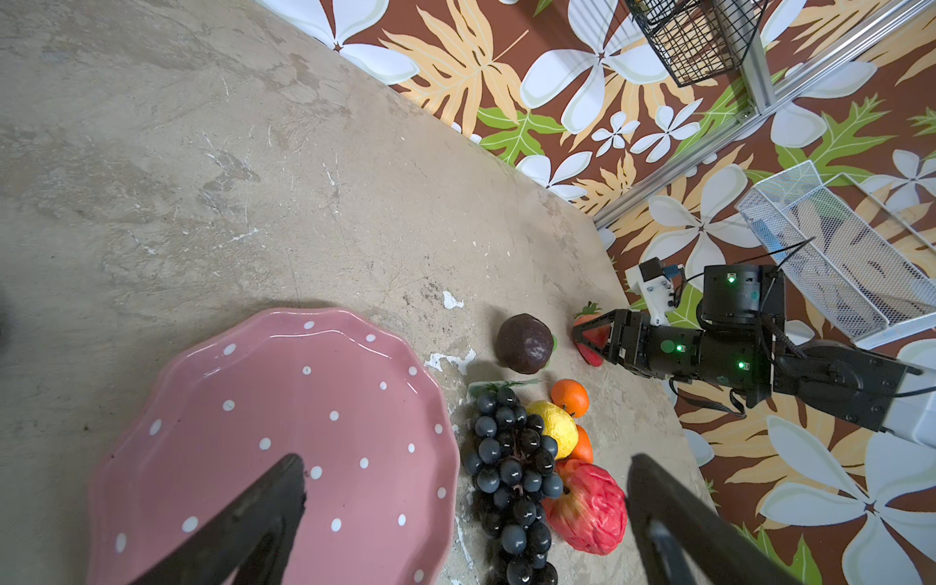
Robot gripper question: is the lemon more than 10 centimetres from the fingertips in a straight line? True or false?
true
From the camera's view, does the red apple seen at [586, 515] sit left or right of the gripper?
right
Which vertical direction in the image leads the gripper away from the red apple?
up
